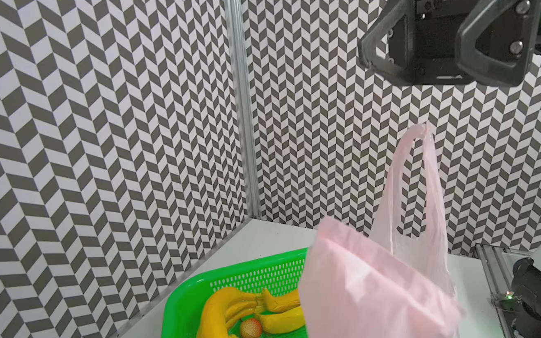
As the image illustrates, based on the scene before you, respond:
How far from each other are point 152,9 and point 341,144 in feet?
1.629

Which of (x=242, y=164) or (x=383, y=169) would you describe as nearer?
(x=383, y=169)

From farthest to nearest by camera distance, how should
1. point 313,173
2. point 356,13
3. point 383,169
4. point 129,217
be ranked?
1. point 313,173
2. point 383,169
3. point 356,13
4. point 129,217

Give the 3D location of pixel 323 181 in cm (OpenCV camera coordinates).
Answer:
(17.1, 3.9, 83.1)

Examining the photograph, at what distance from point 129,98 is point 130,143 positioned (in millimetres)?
76

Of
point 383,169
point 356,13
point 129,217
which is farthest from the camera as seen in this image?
point 383,169

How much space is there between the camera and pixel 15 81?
1.501ft

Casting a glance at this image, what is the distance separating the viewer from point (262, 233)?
2.692ft

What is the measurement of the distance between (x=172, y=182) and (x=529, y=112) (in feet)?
2.751

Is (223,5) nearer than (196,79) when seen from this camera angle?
No

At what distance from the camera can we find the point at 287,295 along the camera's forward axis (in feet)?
1.774

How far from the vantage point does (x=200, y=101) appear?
743 millimetres

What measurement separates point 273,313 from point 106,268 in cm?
31.5

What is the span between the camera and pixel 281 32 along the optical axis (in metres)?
0.763

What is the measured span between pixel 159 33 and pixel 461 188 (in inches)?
30.49

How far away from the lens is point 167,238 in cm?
68.4

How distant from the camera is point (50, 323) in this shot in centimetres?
50.4

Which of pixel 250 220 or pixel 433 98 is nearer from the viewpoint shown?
pixel 433 98

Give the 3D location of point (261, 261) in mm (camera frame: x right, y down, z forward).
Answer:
(-12, 175, 553)

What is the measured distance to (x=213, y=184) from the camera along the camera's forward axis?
2.662 ft

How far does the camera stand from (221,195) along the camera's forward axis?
0.839 m

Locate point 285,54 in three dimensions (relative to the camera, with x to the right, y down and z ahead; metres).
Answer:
(0.051, -0.284, 0.774)

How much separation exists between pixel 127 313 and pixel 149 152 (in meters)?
0.303
